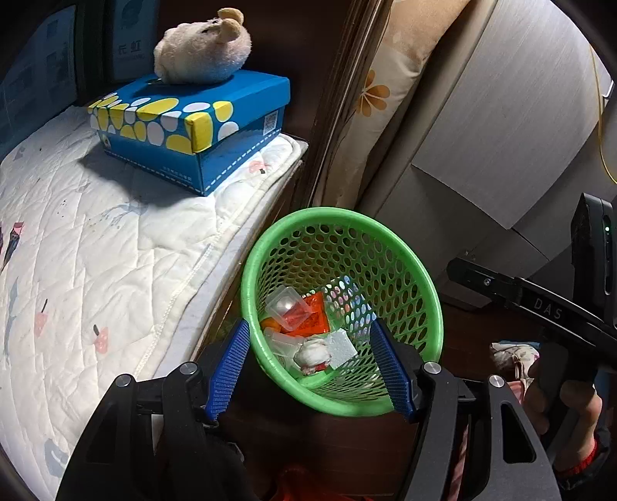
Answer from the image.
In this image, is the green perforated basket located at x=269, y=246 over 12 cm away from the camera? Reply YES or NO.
YES

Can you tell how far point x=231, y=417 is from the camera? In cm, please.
In this image, the depth of point x=231, y=417 is roughly 55.6 cm.

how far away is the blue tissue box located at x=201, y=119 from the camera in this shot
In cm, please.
From where the picture was taken, the blue tissue box located at x=201, y=119 is about 14.0 cm away.

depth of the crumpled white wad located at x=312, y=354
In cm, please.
The crumpled white wad located at x=312, y=354 appears at a camera distance of 41.3 cm.

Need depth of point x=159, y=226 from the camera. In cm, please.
The estimated depth of point x=159, y=226 from the camera is 18.2 cm.

